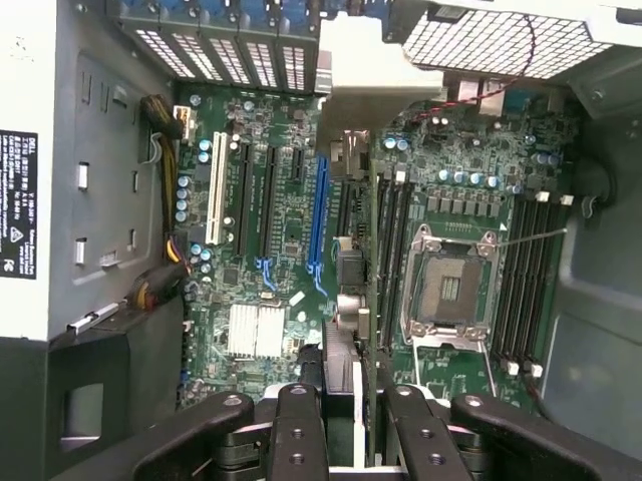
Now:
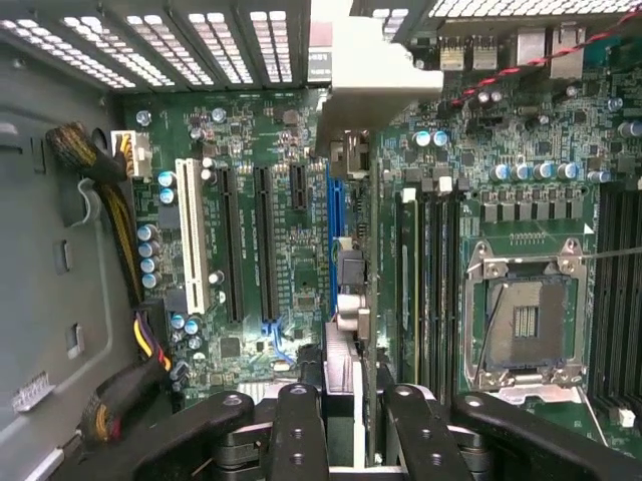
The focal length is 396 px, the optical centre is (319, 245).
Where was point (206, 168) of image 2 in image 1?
[234, 141]
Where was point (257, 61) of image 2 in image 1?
[282, 73]
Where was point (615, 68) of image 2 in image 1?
[533, 114]
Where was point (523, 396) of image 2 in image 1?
[440, 342]
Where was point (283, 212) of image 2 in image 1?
[284, 182]
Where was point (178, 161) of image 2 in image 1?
[216, 133]
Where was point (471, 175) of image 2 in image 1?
[423, 175]
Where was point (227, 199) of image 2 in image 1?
[245, 166]
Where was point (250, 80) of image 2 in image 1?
[274, 85]
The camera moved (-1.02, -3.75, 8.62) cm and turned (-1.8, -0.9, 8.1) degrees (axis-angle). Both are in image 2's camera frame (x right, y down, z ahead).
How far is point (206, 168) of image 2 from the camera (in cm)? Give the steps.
Match in image 1: (234, 141)
Lens distortion: small
With the camera's turn undone = (234, 141) rotated by (1.8, 0.9, -8.1) degrees = (225, 141)
Disparity in y = 141 - 168 = -27 px
Pixels from centre = 141 - 245 = -104 px
Depth = (focal length × move down - pixels from centre × move ahead) / disparity = (396 × (-3.75) - (-104) × 8.62) / (-27) = (-1485 - (-896.48)) / (-27) = -588.52 / (-27) = 21.8 cm
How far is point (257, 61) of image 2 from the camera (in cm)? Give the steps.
Match in image 1: (282, 73)
Lens distortion: small
With the camera's turn undone = (282, 73) rotated by (1.8, 0.9, -8.1) degrees = (263, 65)
Disparity in x = 263 - 257 = 6 px, too small to triangulate
Depth ≈ 17.4 cm
